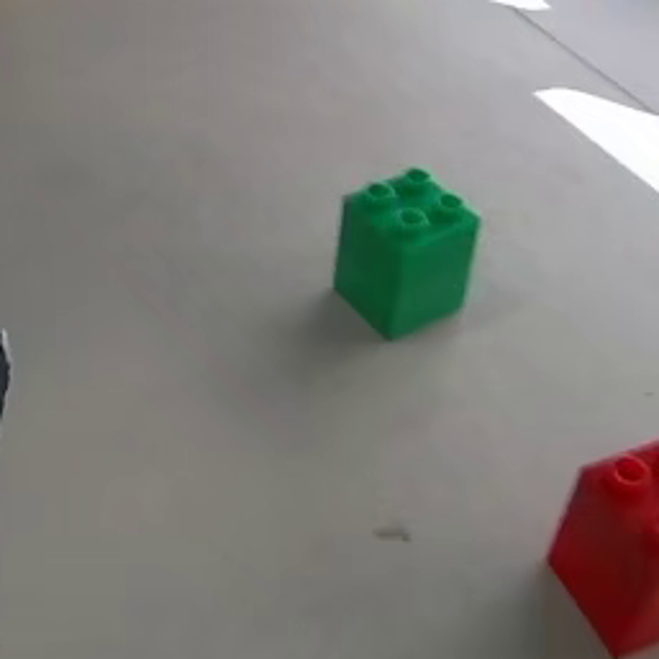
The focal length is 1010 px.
Can you measure the green cube located at x=406, y=226 to the red cube located at x=644, y=555, in cm?
=> 10.8 centimetres
For a 7 centimetres opening, is the green cube located at x=406, y=226 narrow enough?
=> yes
